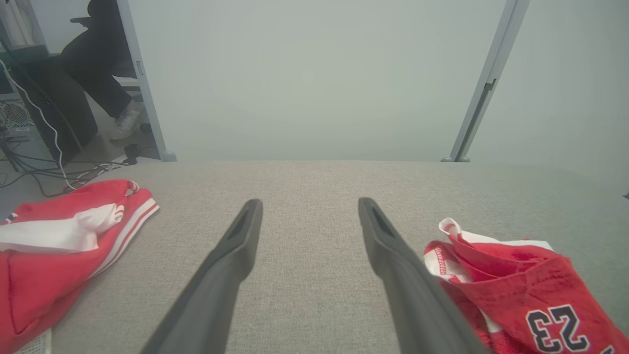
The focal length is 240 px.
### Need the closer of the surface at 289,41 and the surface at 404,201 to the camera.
The surface at 404,201

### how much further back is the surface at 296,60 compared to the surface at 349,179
23.4 cm

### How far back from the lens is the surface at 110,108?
143.1 cm

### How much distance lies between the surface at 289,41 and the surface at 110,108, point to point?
142.7 cm

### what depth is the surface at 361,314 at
22.6 cm

